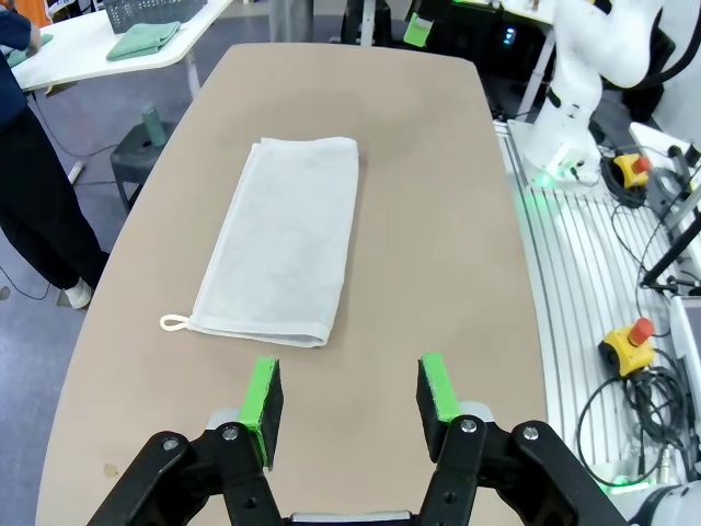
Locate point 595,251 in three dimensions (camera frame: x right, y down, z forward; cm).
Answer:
(52.0, -3.9, 72.8)

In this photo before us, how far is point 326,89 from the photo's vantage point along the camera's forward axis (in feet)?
2.408

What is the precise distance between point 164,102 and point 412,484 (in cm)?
252.9

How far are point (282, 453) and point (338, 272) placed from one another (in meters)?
0.232

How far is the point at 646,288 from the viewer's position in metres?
0.685

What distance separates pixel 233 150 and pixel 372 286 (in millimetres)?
339

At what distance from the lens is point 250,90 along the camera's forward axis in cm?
73.0

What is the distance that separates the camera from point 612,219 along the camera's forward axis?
2.570ft

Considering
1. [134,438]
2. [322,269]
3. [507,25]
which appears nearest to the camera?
[134,438]

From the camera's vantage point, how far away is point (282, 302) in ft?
1.573

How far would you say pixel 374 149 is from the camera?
63.9cm

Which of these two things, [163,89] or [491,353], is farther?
[163,89]

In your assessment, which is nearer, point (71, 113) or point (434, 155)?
point (434, 155)

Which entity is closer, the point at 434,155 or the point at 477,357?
the point at 477,357

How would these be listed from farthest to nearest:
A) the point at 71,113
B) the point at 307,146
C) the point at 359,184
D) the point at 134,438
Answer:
the point at 71,113 > the point at 307,146 > the point at 359,184 > the point at 134,438

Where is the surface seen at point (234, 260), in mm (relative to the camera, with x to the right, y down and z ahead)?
(-150, -13, 510)

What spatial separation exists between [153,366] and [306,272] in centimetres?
22.4

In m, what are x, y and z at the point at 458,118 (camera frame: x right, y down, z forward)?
(0.209, -0.289, 0.703)

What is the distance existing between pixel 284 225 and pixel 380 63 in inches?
19.98

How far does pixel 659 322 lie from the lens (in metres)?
0.643

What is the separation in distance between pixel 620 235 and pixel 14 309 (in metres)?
2.265

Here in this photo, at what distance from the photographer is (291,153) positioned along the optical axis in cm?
62.5

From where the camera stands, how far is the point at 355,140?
65.0 cm
